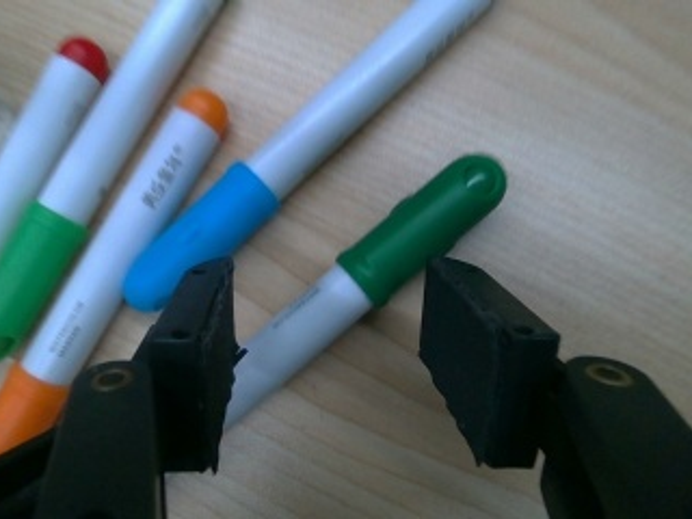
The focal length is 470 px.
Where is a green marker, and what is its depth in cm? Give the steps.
Location: (433, 217)
Edges: (337, 264), (372, 305)
Size in pixels = √((372 − 337)² + (305 − 264)²) = 54 px
Real size ≈ 1.3 cm
Depth = focal length × real size ÷ size in pixels = 470 × 1.3 ÷ 54 = 11.3 cm
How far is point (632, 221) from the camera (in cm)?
12.2
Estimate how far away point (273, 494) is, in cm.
12.4
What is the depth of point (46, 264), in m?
0.128
